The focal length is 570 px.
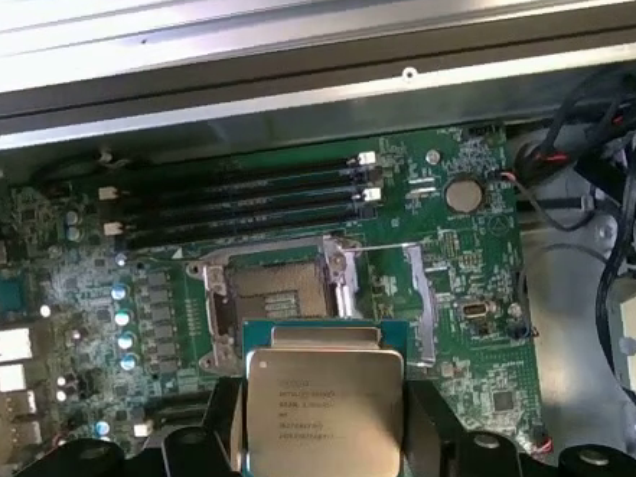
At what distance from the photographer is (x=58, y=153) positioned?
10.20 inches

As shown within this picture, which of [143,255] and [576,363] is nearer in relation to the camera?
[143,255]

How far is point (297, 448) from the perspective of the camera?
139 mm

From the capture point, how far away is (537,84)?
0.258m

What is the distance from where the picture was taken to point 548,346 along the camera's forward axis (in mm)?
351

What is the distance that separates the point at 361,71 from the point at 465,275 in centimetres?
18.6

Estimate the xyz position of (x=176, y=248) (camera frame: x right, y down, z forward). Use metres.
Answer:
(-0.083, 0.006, 0.330)

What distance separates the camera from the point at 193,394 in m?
0.328

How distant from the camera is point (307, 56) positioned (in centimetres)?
17.9

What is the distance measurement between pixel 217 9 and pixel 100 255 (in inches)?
6.72

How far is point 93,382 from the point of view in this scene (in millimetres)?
329

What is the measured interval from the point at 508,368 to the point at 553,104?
15.1cm

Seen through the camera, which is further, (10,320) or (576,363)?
(576,363)

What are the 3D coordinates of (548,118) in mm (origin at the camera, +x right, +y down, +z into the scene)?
(136, -71, 345)

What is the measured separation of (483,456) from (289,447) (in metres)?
0.056

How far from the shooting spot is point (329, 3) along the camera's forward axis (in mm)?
356

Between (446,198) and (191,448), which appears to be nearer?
(191,448)

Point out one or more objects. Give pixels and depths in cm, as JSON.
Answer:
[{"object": "cpu cover", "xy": [421, 299], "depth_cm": 33.2}]
